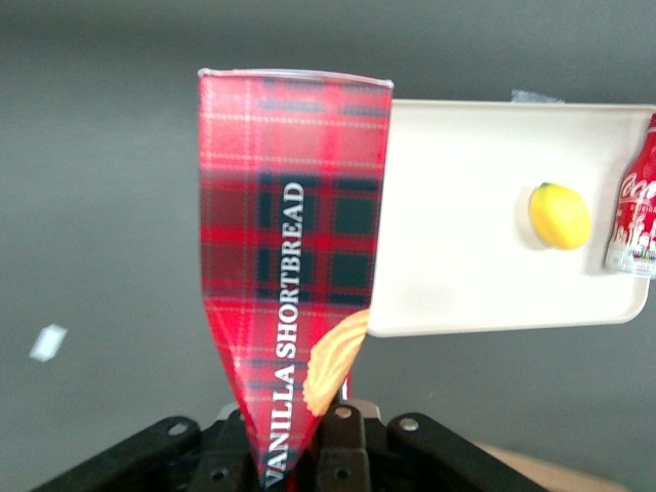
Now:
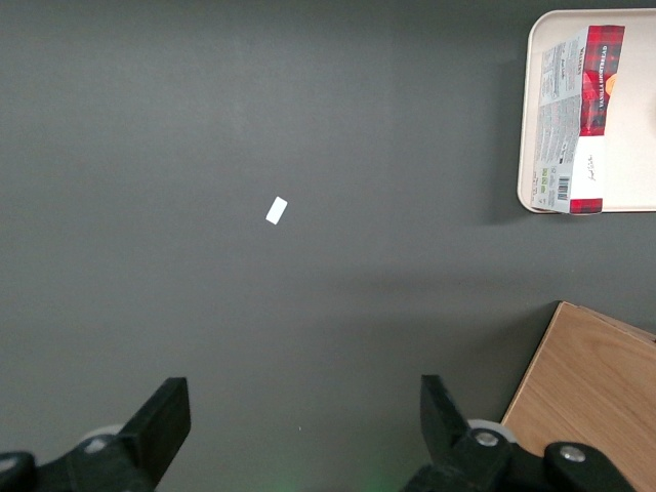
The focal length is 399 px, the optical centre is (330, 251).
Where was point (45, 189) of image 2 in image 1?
out of view
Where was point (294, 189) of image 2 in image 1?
[71, 316]
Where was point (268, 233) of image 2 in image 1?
[39, 372]
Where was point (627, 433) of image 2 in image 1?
out of view
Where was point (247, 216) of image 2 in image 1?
[6, 353]
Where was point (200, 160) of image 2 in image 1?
out of view
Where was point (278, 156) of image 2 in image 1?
[43, 275]
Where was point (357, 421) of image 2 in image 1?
out of view
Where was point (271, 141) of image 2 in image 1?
[31, 258]
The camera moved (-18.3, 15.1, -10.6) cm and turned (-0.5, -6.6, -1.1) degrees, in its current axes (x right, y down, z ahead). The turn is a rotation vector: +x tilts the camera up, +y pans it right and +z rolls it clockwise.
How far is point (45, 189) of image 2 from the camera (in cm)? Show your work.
Same point in image 1: out of view, so can't triangulate
Depth by eye ≈ 56.6 cm
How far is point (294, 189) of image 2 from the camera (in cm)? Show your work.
Same point in image 1: (71, 316)
Lens distortion: small
Corrected for the turn = (71, 316) rotated by (0.5, 6.6, 1.1) degrees = (131, 304)
Parallax in x = 131 - 294 = -163 px
Pixels from centre = 131 - 330 = -199 px
Depth = (focal length × move right - pixels from centre × move ahead) / parallax = (399 × (-18.3) - (-199) × (-10.6)) / (-163) = (-7301.7 - 2109.4) / (-163) = -9411.1 / (-163) = 57.7 cm
